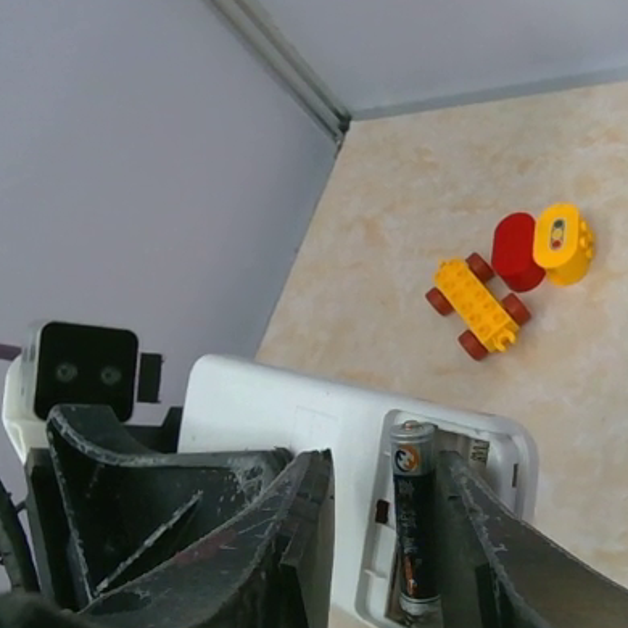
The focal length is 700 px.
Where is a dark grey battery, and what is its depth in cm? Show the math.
Position in the image: (416, 433)
Opposite edges: (412, 421), (415, 617)
Apparent size = sqrt((415 - 412)^2 + (617 - 421)^2) = 196 px
Physical size: about 4.1 cm
Depth = focal length * physical size / apparent size = 700 * 4.1 / 196 = 14.6 cm
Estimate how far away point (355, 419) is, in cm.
16.6
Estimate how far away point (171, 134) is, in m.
0.73
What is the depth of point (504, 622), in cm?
7.2
